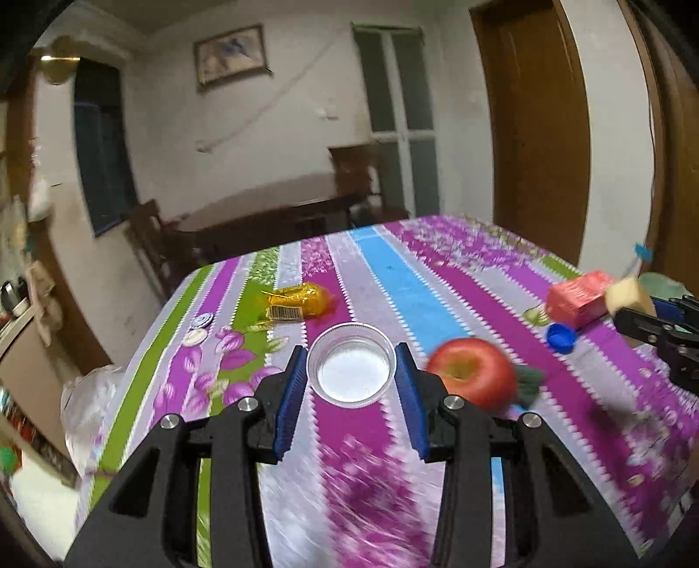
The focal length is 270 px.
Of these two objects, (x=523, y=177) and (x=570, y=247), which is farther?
(x=523, y=177)

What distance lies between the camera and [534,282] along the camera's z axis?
1.115 feet

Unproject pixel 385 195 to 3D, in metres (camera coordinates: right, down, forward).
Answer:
(0.308, -0.852, 2.302)

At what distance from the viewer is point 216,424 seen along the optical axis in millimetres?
62

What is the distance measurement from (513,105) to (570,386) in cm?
221.4

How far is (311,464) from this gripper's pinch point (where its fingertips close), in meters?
0.114

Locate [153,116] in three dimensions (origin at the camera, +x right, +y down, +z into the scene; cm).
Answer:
(-158.5, -139.6, 136.2)

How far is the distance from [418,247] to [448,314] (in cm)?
22.1

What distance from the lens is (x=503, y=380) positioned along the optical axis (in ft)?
0.501

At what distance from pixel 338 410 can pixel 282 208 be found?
918mm

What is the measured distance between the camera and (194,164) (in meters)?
1.692

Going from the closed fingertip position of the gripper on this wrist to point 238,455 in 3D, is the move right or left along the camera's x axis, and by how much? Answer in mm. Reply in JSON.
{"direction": "left", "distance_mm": 27}

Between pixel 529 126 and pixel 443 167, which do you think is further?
pixel 443 167

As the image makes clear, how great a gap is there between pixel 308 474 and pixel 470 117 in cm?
246.0

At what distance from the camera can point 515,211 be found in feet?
6.156

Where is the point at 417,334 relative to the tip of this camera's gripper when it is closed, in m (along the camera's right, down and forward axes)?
(0.074, 0.016, 0.161)

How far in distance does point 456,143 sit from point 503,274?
227.5 centimetres

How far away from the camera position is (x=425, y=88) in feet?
6.132

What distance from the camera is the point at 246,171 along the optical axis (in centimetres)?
184.9

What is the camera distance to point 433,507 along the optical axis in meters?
0.131

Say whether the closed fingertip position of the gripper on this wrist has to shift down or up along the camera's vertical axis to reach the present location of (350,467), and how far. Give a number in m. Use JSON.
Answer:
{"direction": "down", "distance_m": 0.099}

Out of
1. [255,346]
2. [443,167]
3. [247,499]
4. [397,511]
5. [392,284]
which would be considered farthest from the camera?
[443,167]

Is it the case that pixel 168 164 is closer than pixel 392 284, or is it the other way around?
pixel 392 284

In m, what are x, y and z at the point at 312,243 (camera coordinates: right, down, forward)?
(-0.090, -0.108, 0.610)

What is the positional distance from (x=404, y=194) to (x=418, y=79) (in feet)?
3.775

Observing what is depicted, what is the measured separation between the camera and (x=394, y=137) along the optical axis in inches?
81.19

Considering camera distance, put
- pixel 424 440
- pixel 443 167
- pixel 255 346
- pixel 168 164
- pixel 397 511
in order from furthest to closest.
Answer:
pixel 443 167 > pixel 168 164 > pixel 255 346 > pixel 397 511 > pixel 424 440
